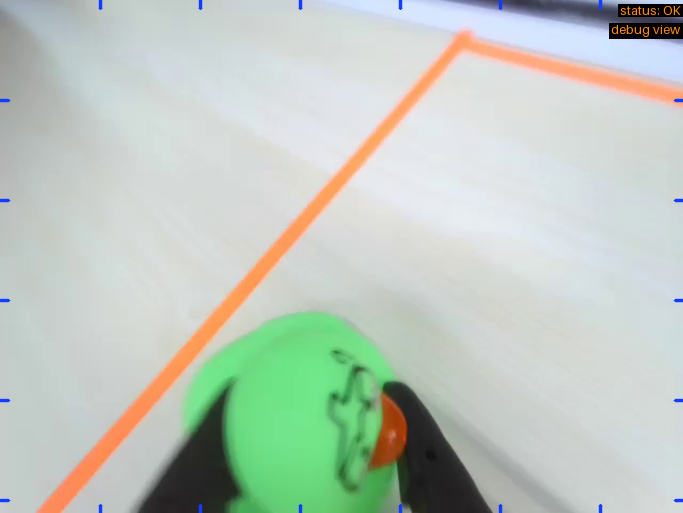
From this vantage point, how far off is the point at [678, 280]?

0.135 meters

